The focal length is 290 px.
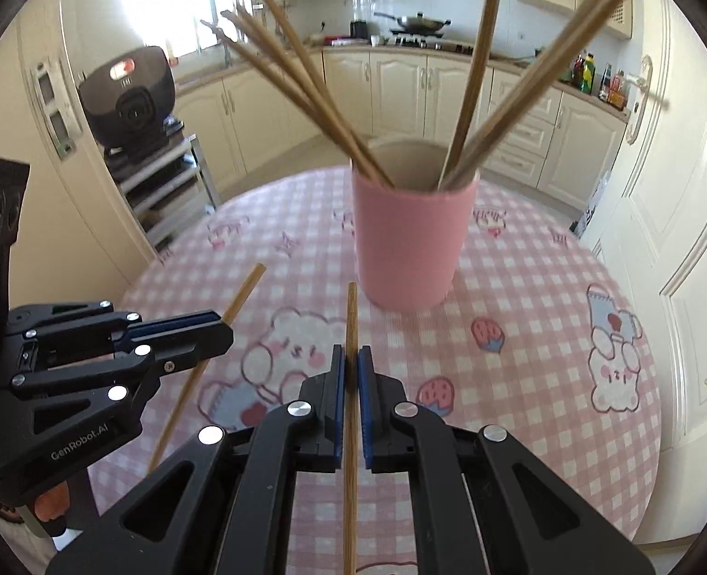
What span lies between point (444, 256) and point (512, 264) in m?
0.12

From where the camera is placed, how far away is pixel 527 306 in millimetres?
212

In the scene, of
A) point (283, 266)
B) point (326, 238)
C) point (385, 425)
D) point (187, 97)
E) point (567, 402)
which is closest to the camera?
point (385, 425)

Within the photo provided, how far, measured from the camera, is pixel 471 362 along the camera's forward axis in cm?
18.8

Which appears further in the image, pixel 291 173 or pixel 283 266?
pixel 291 173

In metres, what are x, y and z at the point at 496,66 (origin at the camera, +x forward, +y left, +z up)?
(1.039, -0.772, 1.171)

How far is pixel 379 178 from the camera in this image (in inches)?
5.90

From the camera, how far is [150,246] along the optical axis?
0.35 metres

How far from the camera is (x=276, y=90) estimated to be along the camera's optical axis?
143.8 centimetres

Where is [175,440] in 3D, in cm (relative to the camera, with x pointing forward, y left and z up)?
(15.5, 12.9, -11.2)

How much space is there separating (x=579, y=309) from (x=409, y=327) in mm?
168

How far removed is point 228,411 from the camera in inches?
6.81

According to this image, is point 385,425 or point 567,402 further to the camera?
point 567,402

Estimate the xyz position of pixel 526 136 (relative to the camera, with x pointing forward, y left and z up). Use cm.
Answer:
(123.2, -98.5, 84.8)

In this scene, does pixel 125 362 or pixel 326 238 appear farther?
pixel 326 238

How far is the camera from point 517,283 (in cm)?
22.8

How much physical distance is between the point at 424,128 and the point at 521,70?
30.43 inches

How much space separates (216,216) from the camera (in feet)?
1.04

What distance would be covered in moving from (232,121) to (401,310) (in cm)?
161.5

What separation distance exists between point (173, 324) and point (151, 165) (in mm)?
763

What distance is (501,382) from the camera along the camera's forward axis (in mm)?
175

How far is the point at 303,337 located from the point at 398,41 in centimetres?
204.2

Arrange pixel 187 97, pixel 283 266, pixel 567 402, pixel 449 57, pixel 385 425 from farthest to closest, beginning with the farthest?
pixel 449 57
pixel 187 97
pixel 283 266
pixel 567 402
pixel 385 425
